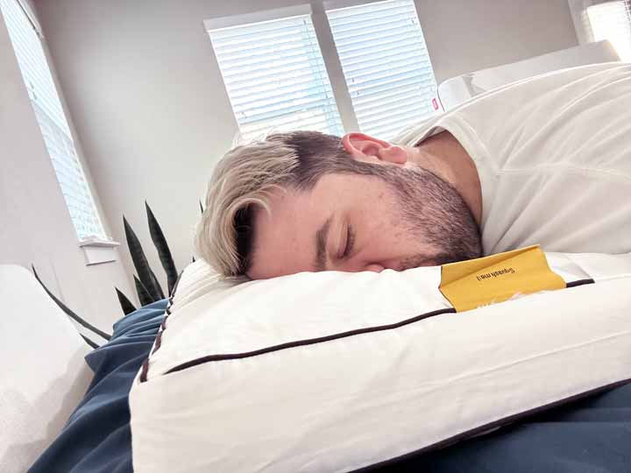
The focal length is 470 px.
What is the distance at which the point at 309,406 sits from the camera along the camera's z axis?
39 cm

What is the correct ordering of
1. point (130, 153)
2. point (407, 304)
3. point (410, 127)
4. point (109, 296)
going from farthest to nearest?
point (130, 153) → point (109, 296) → point (410, 127) → point (407, 304)

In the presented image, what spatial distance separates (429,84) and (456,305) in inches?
166

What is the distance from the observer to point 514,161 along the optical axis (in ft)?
2.84

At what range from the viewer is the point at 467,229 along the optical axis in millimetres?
925

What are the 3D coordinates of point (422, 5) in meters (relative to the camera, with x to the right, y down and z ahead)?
(0.98, -2.11, 4.31)

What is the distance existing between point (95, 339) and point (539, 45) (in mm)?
4702

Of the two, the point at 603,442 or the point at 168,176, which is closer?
the point at 603,442

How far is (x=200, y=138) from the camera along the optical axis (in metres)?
3.70

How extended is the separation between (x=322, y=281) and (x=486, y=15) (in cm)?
474

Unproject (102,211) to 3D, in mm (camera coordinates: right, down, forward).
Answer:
(-1560, -183, 3461)

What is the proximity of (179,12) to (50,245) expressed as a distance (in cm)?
260

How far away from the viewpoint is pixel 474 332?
1.44ft

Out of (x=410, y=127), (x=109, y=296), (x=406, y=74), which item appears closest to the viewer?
(x=410, y=127)

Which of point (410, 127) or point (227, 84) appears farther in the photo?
point (227, 84)

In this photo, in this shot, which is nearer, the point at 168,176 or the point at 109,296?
the point at 109,296

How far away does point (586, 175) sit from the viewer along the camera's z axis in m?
0.73

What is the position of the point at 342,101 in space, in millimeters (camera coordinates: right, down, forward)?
(233, -1178, 4102)

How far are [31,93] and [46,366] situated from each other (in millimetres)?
2103

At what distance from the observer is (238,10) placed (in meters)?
3.87

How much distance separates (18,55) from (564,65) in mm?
3389

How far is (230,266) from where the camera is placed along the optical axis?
94 cm

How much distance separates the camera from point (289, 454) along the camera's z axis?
0.38m
